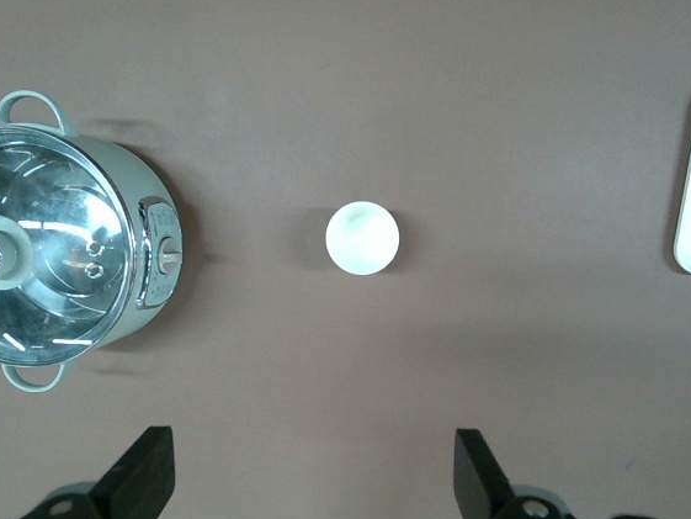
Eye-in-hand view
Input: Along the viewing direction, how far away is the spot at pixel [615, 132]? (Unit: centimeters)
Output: 55.8cm
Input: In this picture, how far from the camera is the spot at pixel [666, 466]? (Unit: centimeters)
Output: 59.7cm
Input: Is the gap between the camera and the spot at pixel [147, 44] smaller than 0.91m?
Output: yes
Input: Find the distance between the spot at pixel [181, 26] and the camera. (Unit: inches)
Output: 22.5in
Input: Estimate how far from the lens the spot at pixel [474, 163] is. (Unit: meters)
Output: 0.570m
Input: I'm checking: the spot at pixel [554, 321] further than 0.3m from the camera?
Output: yes
